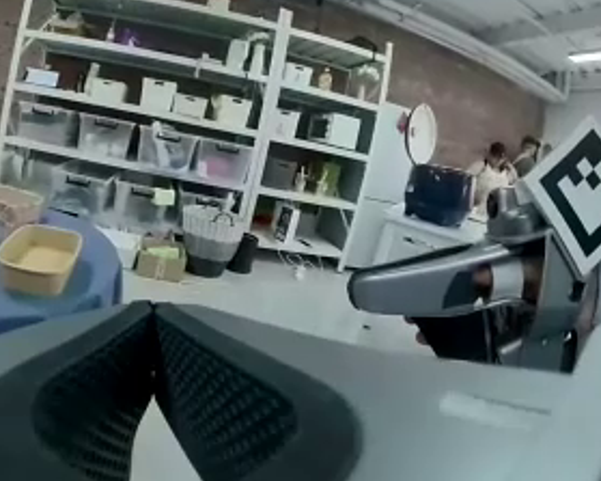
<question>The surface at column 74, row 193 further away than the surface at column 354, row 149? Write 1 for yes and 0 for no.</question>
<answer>0</answer>
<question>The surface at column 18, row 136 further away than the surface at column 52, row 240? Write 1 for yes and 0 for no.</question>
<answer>1</answer>
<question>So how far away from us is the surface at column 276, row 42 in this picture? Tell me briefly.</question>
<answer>That's 216 cm.</answer>
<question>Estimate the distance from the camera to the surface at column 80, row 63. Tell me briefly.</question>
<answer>That's 200 cm.</answer>
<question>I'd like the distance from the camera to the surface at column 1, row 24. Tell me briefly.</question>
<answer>It's about 155 cm away.</answer>
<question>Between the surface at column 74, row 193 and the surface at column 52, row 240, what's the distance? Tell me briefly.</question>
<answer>About 171 cm.</answer>
